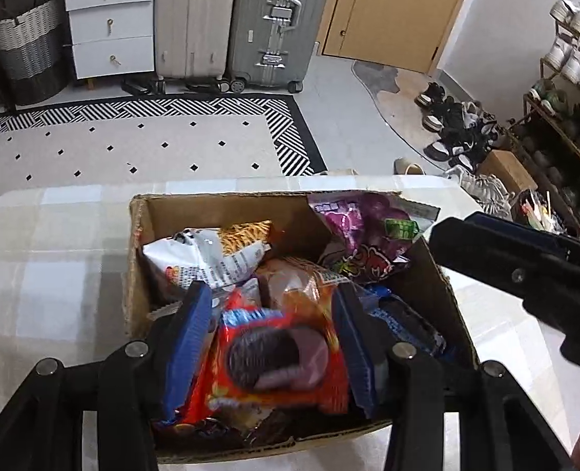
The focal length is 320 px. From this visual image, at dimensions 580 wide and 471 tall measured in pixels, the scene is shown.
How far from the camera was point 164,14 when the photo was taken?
96.4 centimetres

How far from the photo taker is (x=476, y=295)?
1.125ft

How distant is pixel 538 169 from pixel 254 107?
5.272 feet

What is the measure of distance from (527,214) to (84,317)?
139.7 cm

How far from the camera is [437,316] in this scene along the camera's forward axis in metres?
0.203

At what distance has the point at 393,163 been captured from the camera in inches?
52.50

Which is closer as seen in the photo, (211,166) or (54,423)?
(54,423)

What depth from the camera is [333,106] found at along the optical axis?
1507 millimetres

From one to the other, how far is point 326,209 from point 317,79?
168.7 cm

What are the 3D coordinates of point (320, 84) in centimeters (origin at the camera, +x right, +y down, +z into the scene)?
(18.3, -84.6, 163.1)

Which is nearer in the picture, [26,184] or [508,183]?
[26,184]

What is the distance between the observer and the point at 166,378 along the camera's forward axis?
0.235ft

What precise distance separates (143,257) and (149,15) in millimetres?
1285

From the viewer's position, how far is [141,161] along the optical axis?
1024mm

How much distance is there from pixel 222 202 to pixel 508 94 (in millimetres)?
2479

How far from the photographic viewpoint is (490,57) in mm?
1809

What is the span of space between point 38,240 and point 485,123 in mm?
2187

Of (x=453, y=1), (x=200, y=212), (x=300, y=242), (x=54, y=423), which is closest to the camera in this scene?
(x=54, y=423)

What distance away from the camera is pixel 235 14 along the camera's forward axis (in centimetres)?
103.1

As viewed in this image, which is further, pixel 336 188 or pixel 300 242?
pixel 336 188

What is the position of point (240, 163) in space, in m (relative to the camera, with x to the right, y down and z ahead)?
(-0.179, -0.263, 1.121)

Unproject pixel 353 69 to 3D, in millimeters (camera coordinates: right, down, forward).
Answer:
(439, -1091, 1872)

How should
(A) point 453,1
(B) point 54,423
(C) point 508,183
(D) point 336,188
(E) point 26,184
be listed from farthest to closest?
(A) point 453,1, (C) point 508,183, (E) point 26,184, (D) point 336,188, (B) point 54,423
